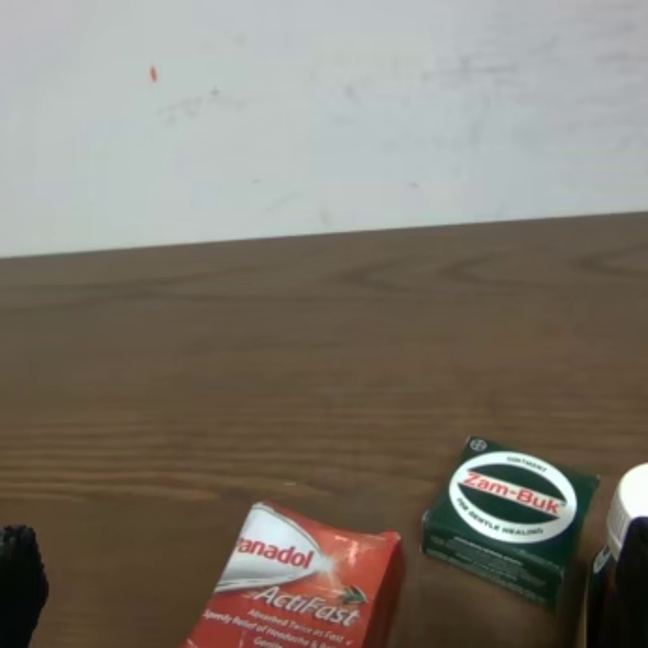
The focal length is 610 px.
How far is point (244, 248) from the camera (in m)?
0.618
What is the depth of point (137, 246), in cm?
65.7
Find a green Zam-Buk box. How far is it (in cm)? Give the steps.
Location: (504, 517)
Edge pixels: (441, 495), (577, 544)
Apparent span = √((577 - 441)² + (544 - 495)²) = 145 px
Real span ≈ 6.0 cm
Distance from the camera = focal length · real span / apparent span = 610 · 6.0 / 145 = 25.2 cm
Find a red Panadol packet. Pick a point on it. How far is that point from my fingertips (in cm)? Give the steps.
Where the fingertips would meet: at (307, 553), depth ≈ 9.5 cm
Red Panadol packet: at (300, 607), depth ≈ 22.9 cm
Forward = object depth - fingertip depth = 22.9 - 9.5 = 13.4 cm
Right of the fingertips ≈ -0.4 cm
Down from the fingertips ≈ 6.8 cm
Total distance = √(forward² + right² + down²) = √(13.4² + (-0.4)² + 6.8²) = 15.0 cm
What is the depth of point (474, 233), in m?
0.585
